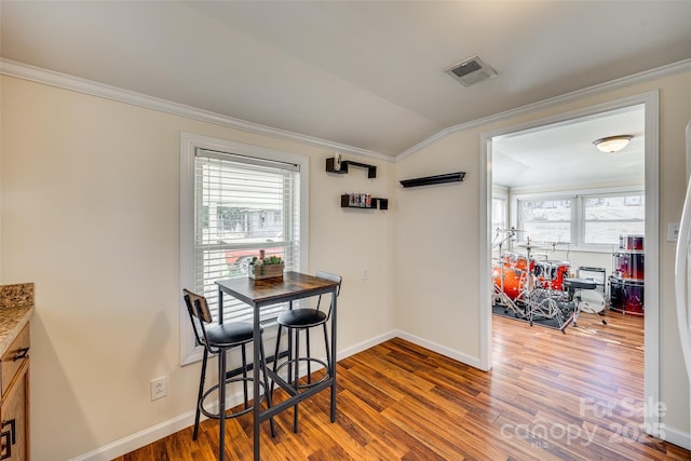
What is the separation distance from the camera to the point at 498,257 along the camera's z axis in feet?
17.2

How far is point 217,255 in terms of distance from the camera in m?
2.11

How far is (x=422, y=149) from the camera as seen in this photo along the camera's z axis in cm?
311

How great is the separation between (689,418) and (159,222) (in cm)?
349

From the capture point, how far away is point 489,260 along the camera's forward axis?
2.64 m

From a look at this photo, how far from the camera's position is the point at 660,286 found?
1.79 meters

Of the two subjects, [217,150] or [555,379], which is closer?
[217,150]

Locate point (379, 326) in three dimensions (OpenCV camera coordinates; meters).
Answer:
(0.40, 1.12, 3.29)

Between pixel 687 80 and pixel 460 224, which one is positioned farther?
pixel 460 224

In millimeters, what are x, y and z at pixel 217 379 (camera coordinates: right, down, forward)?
(-931, 1084, 2059)

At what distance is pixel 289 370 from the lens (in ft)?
7.29

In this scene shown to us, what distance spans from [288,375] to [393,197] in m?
2.19

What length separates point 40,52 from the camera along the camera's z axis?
137 centimetres

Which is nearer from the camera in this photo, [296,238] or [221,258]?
[221,258]

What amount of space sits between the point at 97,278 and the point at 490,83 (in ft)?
9.29

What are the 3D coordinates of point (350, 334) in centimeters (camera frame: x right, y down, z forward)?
(5, 110, 299)

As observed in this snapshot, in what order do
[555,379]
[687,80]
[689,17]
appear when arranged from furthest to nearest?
[555,379]
[687,80]
[689,17]

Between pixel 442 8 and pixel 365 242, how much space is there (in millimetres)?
2121

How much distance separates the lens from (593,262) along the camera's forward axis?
5219mm

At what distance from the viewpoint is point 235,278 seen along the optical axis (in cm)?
220

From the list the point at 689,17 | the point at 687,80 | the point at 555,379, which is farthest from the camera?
the point at 555,379

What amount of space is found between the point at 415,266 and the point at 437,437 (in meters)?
1.68

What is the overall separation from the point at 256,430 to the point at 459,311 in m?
2.10
